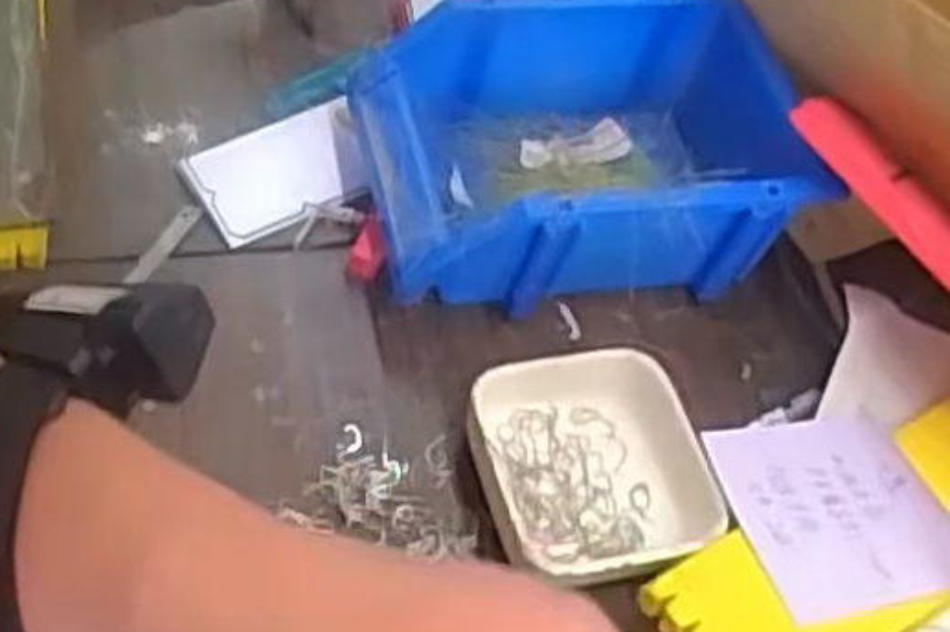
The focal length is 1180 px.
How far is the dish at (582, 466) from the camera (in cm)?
44.7
